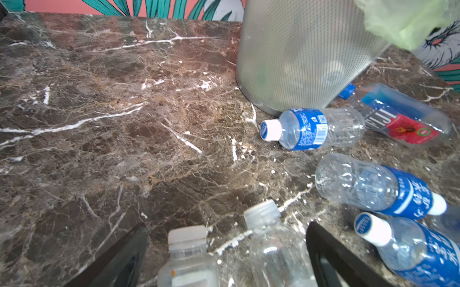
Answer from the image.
Query: From the camera's view, which side of the Pocari bottle at (371,186), left or right, is nearer to the gripper?
Result: left
Query: Using clock directions with 12 straight ahead, is the white-capped blue-labelled bottle at (305,129) nearer 3 o'clock or 9 o'clock for someone in front of the camera facing it?
Result: 9 o'clock
Query: Trimming the image upward from its lower edge, which of the Pocari bottle at (371,186) or the white-capped blue-labelled bottle at (305,129) is the first to be trimmed off?
Result: the Pocari bottle
